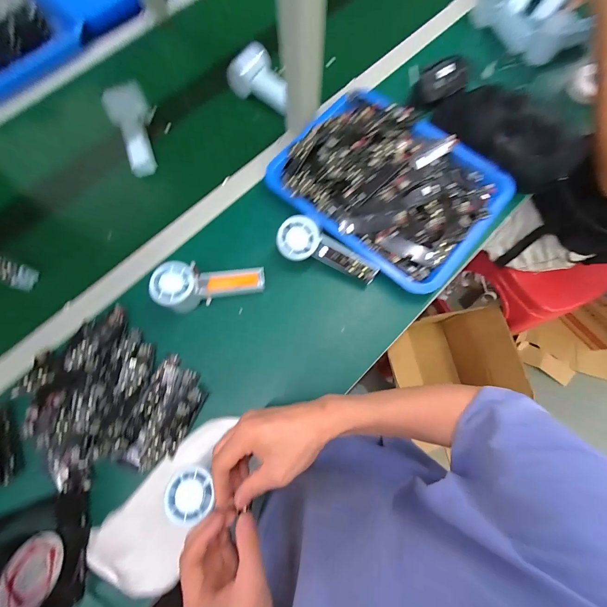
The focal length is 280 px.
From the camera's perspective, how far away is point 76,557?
13.53 inches

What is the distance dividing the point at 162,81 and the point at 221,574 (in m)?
0.878

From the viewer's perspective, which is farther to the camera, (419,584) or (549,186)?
(549,186)

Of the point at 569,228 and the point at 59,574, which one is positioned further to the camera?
the point at 569,228

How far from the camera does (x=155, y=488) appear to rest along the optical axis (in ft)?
1.203

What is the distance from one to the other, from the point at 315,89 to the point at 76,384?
0.543m

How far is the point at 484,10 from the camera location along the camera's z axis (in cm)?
57.5

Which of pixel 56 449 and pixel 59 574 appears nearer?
pixel 59 574

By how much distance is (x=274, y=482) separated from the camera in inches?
11.02

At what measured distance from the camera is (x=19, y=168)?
79.0 centimetres

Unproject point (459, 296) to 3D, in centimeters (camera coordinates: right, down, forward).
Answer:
(67.0, -3.1, 120.6)

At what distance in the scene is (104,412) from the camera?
360 mm

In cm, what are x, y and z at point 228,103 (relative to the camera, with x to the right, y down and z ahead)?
(-15.6, -41.7, 58.3)

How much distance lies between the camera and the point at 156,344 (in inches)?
16.36

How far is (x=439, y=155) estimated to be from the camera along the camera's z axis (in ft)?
1.367

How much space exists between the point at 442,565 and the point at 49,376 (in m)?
0.494

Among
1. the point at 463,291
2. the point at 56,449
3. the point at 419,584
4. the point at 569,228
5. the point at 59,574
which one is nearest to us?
the point at 419,584

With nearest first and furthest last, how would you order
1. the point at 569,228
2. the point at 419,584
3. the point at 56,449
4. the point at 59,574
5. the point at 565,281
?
1. the point at 419,584
2. the point at 59,574
3. the point at 56,449
4. the point at 569,228
5. the point at 565,281

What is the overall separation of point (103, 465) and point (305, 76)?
598 mm

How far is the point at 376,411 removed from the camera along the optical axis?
0.305m

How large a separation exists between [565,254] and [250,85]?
765 mm

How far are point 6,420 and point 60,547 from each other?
7.30 inches

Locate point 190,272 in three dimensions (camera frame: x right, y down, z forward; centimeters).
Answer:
(-15.4, -4.2, 38.3)
